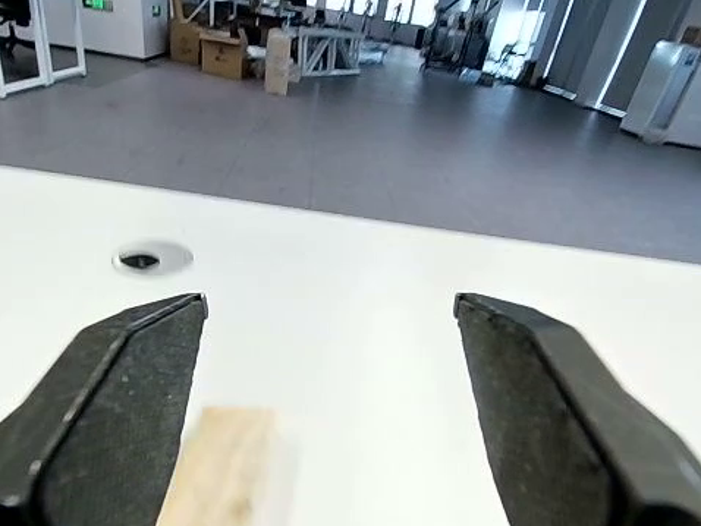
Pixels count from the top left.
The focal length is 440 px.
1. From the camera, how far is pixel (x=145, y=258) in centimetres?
34.4
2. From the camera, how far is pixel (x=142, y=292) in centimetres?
30.8
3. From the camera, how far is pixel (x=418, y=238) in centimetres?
45.9
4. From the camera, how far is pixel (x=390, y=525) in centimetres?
20.0
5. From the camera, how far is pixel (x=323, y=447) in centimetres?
22.9
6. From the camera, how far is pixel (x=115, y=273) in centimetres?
32.1
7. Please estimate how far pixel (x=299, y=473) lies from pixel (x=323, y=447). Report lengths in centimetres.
2.0
